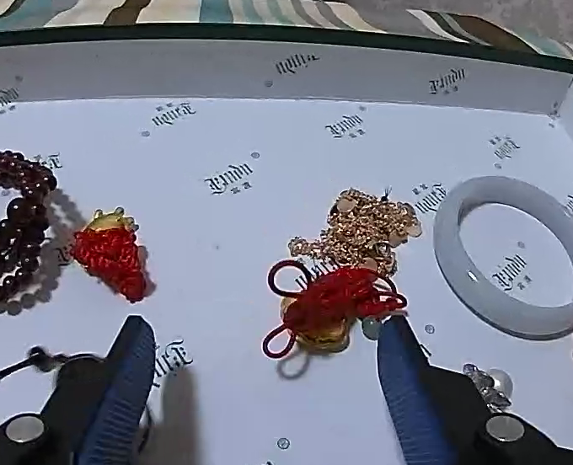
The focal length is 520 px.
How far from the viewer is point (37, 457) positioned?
0.229 ft

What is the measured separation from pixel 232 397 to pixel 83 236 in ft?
0.209

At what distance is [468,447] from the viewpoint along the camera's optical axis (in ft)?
0.254

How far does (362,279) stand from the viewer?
0.154 metres

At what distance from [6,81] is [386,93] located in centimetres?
16.7

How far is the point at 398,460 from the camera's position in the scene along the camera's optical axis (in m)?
0.130

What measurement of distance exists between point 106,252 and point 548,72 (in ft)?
0.716

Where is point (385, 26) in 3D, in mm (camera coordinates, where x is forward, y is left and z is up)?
(308, -64, 130)

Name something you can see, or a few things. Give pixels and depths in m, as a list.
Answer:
- shallow box (234, 78): 0.209 m

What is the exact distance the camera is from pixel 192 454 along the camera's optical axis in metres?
0.124

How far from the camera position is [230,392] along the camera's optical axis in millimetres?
137

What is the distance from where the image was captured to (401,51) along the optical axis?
21.1 cm

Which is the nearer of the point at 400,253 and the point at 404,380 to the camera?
the point at 404,380

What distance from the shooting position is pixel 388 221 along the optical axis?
0.592ft

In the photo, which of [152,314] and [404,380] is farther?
[152,314]

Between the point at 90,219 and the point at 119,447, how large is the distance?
9.5 cm

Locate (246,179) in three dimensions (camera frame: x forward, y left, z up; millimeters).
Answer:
(188, 14, 19)

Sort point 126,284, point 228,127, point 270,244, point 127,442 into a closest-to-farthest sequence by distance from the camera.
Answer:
point 127,442, point 126,284, point 270,244, point 228,127
